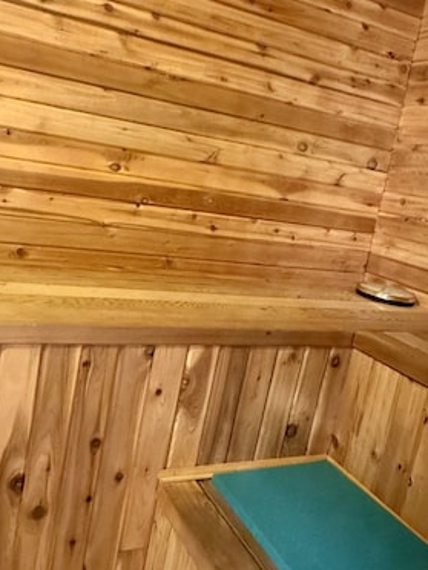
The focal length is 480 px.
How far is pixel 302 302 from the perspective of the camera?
198 cm

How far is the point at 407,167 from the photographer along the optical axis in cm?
227

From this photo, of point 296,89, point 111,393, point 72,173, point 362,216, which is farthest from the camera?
point 362,216

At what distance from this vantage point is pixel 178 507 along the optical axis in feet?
4.76

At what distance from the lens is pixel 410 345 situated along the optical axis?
67.4 inches

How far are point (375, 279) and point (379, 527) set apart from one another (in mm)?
1194

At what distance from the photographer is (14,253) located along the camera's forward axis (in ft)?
5.36

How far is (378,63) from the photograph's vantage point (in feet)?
7.10

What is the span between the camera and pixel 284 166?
6.75ft

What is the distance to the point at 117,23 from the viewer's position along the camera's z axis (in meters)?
1.57

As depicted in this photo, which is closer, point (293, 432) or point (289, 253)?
point (293, 432)

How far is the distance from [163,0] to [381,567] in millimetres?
1879

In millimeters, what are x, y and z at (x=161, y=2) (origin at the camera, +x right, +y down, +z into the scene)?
(-196, -1037, 1631)

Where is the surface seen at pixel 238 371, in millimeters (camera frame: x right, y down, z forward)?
(65, 262, 1584)

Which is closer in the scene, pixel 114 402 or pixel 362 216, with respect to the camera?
pixel 114 402

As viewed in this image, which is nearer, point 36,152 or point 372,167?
point 36,152

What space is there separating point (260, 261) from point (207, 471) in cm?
90

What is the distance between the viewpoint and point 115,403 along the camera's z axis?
1.41 meters

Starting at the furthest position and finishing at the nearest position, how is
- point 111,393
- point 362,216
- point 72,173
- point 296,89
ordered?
point 362,216 > point 296,89 > point 72,173 > point 111,393

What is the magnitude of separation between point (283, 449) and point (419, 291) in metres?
0.99

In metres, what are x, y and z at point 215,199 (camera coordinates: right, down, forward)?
(-0.01, -0.36, 1.94)

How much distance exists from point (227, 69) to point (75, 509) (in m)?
1.62

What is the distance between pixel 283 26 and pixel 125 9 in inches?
26.6
